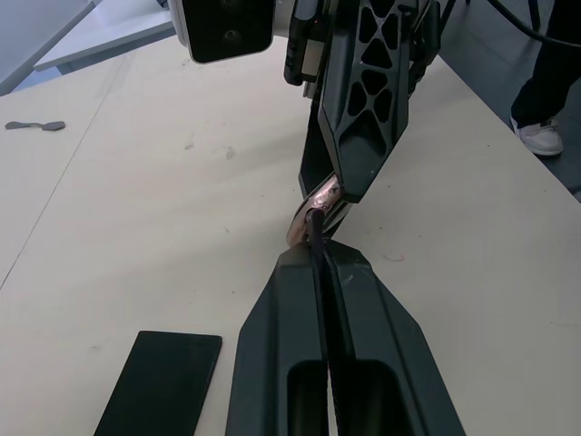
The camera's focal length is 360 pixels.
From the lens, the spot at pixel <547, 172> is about 8.5 inches away.
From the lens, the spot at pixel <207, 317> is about 8.4 inches away.
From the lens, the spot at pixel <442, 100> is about 11.5 inches away.
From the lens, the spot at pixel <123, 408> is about 7.3 inches away.
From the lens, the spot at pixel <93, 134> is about 17.0 inches away.
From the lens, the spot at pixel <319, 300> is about 2.6 inches away.
